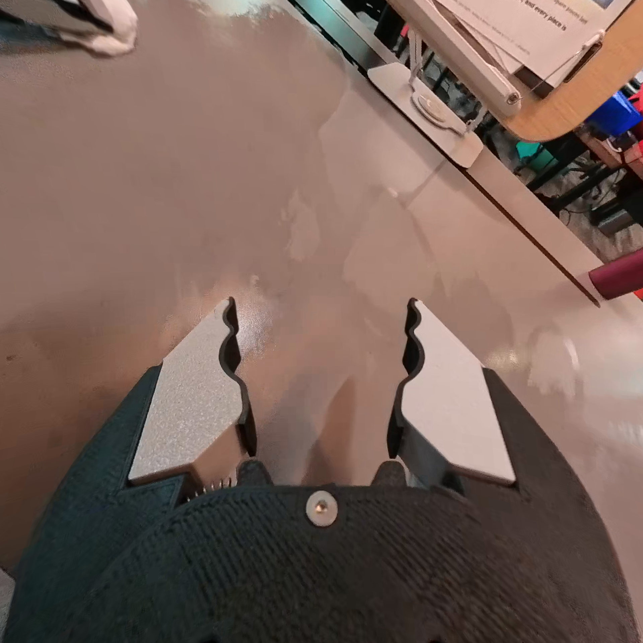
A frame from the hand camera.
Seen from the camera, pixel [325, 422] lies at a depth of 7.0 inches.
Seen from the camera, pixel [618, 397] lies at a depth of 13.8 inches.
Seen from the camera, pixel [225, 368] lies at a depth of 3.4 inches.
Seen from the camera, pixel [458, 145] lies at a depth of 18.3 inches.
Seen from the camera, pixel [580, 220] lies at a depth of 118.9 inches.
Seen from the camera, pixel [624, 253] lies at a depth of 127.6 inches.
